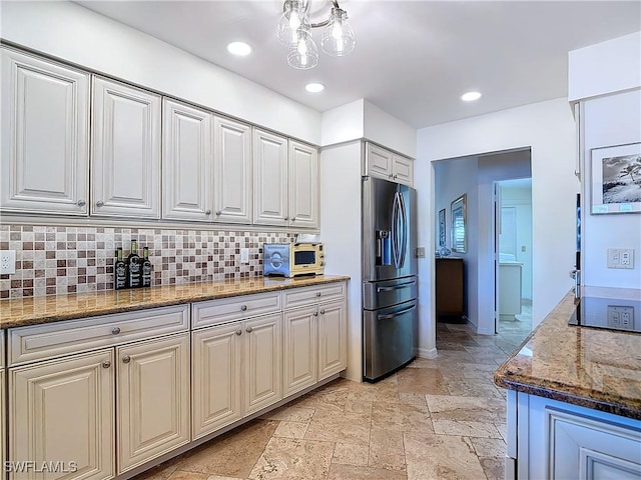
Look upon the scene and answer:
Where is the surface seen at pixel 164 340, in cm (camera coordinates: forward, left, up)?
(177, 80, -52)

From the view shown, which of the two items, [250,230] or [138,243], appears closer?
[138,243]

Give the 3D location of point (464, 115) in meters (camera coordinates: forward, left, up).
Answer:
(3.35, -1.40, 1.21)

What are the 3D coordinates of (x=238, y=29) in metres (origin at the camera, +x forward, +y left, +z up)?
(2.00, 0.47, 1.23)

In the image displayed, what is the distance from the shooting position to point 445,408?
2.53 metres

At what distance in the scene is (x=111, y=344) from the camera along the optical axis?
1.57 metres

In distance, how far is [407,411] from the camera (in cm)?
249

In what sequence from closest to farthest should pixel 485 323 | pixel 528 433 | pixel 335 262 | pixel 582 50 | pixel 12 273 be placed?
pixel 528 433 → pixel 12 273 → pixel 582 50 → pixel 335 262 → pixel 485 323

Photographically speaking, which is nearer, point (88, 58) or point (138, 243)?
point (88, 58)

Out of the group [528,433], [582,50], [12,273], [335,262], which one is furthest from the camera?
[335,262]

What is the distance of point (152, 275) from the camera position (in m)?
2.30

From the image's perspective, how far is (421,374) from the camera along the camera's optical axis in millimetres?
3195

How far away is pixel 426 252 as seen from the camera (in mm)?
3635

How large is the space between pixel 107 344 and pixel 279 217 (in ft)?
5.38

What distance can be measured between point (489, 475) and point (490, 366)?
1798mm

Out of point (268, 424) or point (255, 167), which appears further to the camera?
point (255, 167)

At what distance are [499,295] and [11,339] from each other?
5.62m

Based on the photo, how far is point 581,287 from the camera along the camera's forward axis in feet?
6.85

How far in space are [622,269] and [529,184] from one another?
219 inches

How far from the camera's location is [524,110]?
121 inches

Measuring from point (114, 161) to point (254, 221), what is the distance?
3.44 ft

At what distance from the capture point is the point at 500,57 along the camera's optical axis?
2.29 meters

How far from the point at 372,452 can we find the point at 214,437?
0.96 metres
